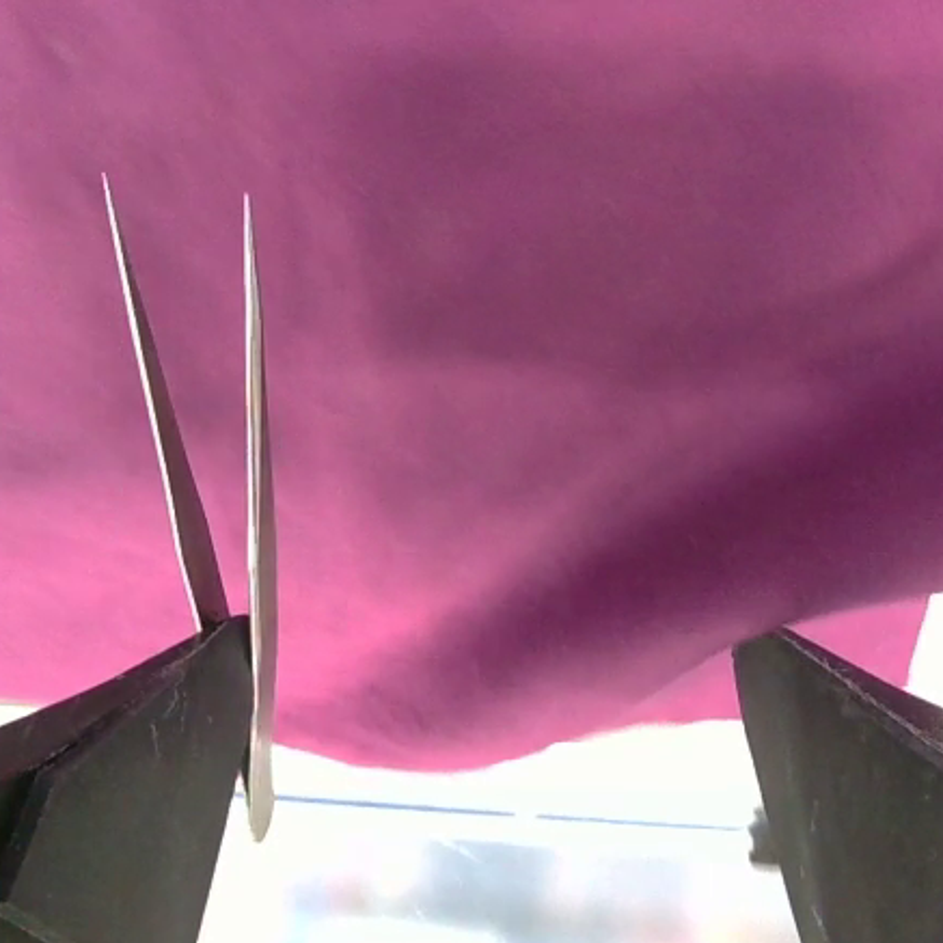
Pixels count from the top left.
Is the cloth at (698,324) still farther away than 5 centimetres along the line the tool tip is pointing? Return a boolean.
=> False
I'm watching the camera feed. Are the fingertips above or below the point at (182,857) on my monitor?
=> Above.
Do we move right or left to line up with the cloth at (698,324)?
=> Right.
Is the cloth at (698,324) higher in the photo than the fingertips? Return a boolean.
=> True.
